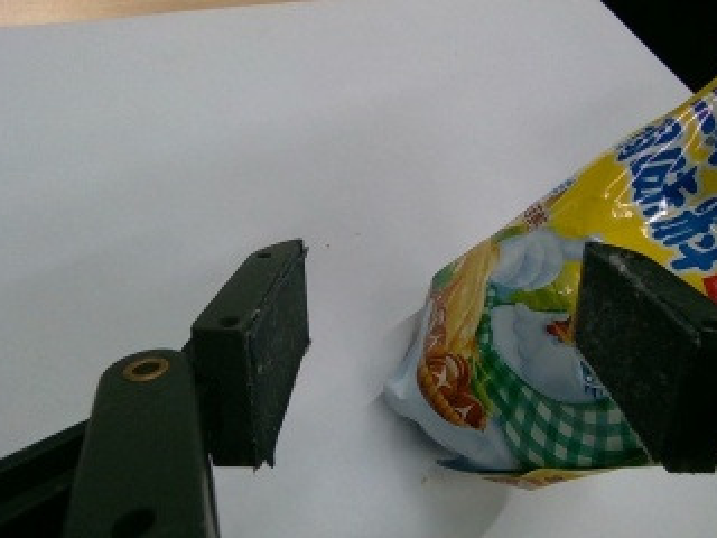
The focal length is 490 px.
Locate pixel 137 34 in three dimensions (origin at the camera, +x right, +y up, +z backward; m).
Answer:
(-0.113, 0.121, -0.259)

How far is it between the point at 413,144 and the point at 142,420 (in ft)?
0.85

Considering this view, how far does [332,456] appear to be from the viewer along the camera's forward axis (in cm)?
18.4

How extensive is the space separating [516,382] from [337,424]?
0.07 m

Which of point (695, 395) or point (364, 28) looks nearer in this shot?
point (695, 395)

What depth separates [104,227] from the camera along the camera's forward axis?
19.9cm

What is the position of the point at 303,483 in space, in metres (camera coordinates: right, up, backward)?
(-0.019, -0.077, -0.176)

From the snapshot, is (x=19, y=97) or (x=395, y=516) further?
(x=19, y=97)

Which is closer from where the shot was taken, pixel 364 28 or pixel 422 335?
pixel 422 335

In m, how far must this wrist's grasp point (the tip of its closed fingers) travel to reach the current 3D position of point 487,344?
0.06

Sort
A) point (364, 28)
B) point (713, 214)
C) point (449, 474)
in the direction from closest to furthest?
1. point (713, 214)
2. point (449, 474)
3. point (364, 28)

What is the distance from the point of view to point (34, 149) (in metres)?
0.21

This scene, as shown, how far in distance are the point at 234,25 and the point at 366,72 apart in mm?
83

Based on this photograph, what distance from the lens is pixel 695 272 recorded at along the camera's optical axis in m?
0.12

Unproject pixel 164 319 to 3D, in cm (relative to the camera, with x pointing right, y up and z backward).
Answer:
(-7.2, -1.9, -18.9)

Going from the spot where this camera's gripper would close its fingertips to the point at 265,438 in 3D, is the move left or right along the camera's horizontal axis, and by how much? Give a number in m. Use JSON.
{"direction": "left", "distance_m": 0.034}

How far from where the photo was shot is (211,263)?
207 mm

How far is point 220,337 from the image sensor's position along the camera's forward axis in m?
0.07

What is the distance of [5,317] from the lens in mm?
171

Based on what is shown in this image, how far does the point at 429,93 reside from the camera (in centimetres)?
32.9

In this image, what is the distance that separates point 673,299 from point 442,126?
259 mm

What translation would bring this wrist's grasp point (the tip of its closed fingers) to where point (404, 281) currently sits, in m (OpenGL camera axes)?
(0.005, -0.004, -0.129)

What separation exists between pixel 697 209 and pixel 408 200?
0.505 feet

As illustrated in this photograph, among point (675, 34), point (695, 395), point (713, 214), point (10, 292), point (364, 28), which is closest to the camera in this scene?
point (695, 395)

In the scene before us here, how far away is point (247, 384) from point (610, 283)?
6.8 centimetres

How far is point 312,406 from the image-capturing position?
0.628 ft

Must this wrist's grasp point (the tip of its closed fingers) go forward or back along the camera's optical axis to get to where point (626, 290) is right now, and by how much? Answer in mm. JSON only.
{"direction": "back", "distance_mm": 26}
